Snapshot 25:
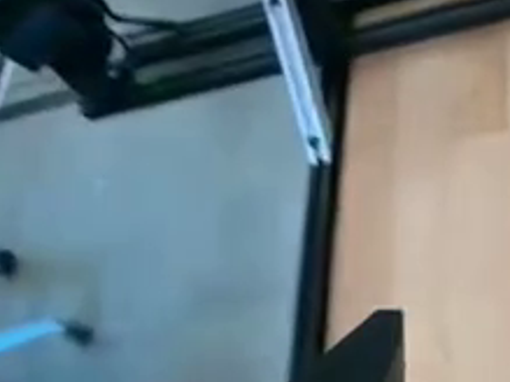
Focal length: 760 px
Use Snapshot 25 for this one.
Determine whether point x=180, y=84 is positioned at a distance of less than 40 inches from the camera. yes
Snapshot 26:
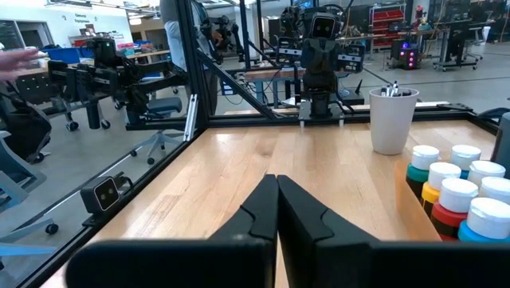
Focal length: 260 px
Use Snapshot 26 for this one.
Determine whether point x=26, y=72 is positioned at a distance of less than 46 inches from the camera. no
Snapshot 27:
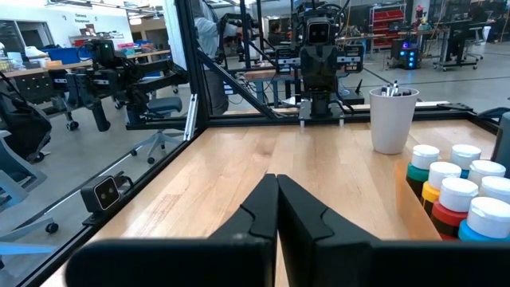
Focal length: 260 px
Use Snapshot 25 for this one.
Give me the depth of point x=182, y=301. Somewhere near 70.3 inches.
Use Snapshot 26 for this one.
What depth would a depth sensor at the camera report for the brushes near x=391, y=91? Close to 20.7 inches.
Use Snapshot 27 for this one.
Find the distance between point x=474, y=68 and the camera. Depth: 199.7 inches.
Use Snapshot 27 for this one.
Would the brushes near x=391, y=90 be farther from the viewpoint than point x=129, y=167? no
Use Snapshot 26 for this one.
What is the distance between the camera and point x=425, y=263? Roughly 1.3 inches.
